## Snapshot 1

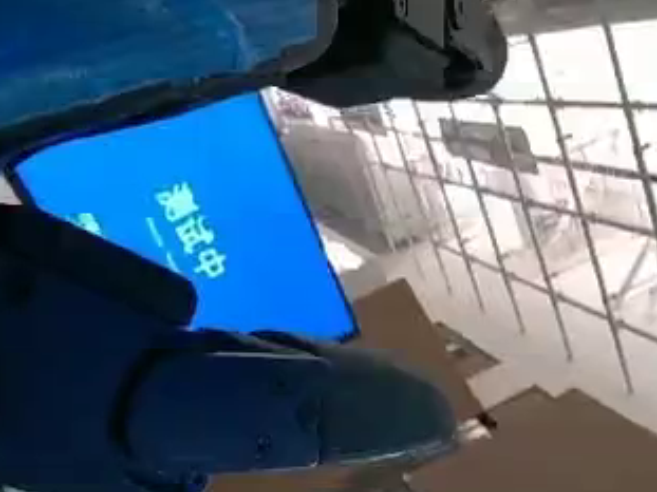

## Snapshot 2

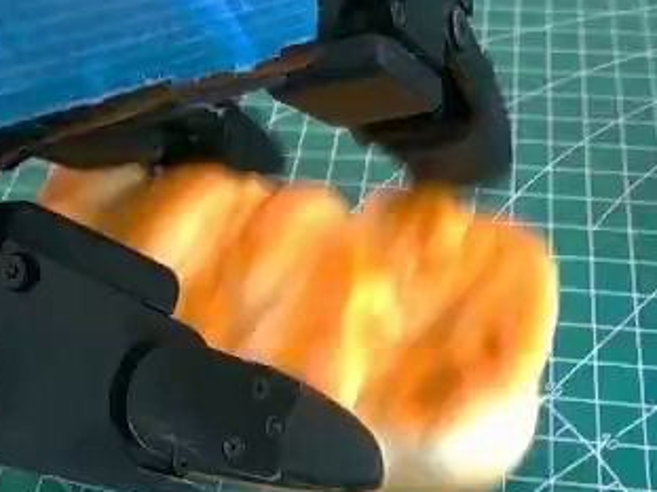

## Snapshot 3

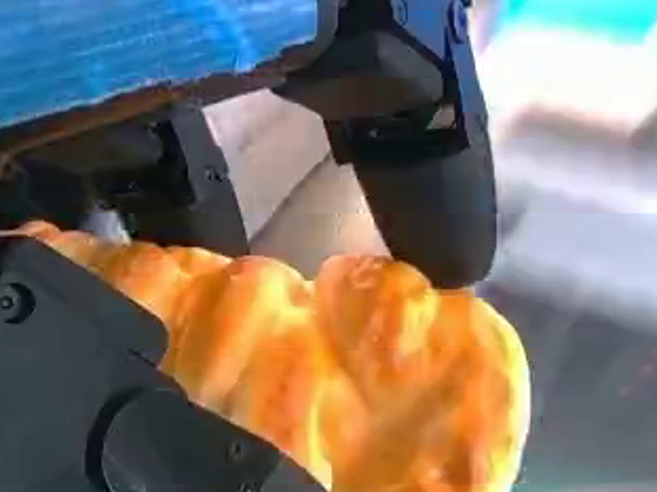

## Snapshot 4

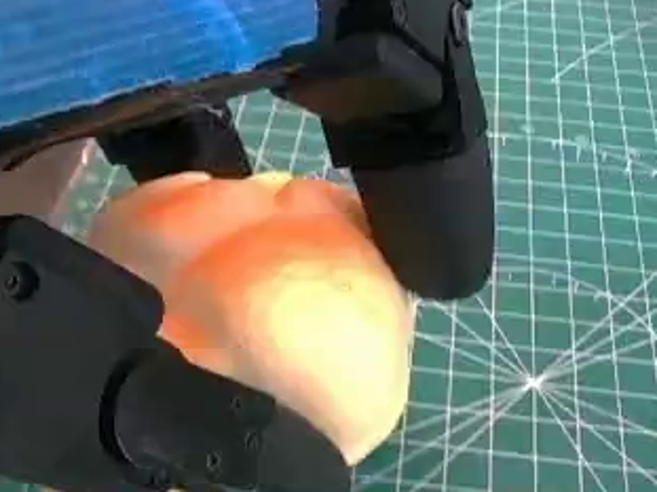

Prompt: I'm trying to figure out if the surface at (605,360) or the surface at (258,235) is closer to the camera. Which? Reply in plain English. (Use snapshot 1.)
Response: The nearer one is the surface at (258,235).

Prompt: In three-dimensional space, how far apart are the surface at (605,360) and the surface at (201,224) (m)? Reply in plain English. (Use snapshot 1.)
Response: I'd say 3.57 metres.

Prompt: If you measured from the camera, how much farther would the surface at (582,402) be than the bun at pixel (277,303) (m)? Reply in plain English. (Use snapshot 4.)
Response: Roughly 0.06 metres.

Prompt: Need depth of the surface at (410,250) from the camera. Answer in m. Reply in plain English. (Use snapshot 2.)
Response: It's 0.15 metres away.

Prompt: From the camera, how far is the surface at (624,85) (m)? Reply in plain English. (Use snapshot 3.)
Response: Its depth is about 1.06 metres.

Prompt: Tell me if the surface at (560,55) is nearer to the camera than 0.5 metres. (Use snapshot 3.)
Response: no

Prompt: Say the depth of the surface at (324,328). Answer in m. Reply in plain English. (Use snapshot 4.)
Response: It's roughly 0.13 metres from the lens.

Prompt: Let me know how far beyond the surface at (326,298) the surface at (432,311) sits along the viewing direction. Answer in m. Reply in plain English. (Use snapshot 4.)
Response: 0.07 metres behind.

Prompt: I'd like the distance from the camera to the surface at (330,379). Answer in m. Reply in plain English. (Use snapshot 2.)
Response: It's roughly 0.14 metres from the lens.

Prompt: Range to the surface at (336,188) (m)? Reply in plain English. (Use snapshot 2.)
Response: The surface at (336,188) sits about 0.22 metres away.

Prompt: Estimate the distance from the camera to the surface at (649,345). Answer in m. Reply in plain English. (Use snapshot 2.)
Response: Somewhere near 0.19 metres.

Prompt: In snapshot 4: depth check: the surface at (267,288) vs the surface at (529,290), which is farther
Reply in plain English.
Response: The surface at (529,290).

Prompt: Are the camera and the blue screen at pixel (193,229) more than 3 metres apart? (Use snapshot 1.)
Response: no

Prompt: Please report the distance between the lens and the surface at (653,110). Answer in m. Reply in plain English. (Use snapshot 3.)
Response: 1.07 metres, roughly.

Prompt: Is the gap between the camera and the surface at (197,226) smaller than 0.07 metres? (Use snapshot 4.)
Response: no

